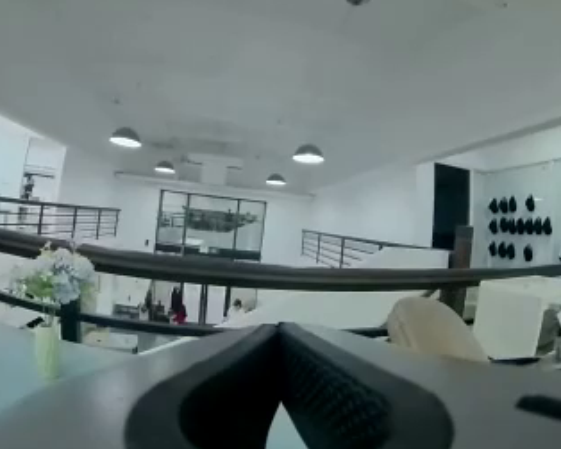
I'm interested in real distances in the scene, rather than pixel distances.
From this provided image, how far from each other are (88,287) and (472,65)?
145.38 inches

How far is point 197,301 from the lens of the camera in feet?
23.339

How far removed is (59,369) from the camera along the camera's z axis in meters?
0.492

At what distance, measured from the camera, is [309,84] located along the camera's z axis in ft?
11.693

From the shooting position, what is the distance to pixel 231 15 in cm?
238.8

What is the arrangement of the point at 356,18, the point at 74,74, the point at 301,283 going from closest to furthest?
the point at 301,283 < the point at 356,18 < the point at 74,74

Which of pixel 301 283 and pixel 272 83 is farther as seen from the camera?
pixel 272 83

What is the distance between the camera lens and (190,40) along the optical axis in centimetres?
274.4

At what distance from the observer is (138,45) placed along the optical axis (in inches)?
108.87

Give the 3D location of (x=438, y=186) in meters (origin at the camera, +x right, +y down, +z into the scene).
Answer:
(2.464, -0.528, 3.853)

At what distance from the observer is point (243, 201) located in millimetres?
7170

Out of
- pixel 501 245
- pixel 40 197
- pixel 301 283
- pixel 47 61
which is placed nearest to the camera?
pixel 301 283

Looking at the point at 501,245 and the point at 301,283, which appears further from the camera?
the point at 501,245

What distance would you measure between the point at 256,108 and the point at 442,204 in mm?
3419

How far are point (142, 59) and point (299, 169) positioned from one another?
14.270 ft

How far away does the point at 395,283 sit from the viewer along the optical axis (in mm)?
952

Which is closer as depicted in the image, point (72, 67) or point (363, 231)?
point (72, 67)

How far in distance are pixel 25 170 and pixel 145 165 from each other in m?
2.849

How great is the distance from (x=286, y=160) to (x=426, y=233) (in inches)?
150.60

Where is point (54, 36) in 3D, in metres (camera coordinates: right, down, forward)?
(-2.980, -2.357, 2.332)

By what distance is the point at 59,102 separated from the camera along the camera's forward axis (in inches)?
139.51

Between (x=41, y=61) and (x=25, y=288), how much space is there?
14.834 ft

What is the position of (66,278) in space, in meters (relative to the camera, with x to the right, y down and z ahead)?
(-0.396, 0.113, 0.426)
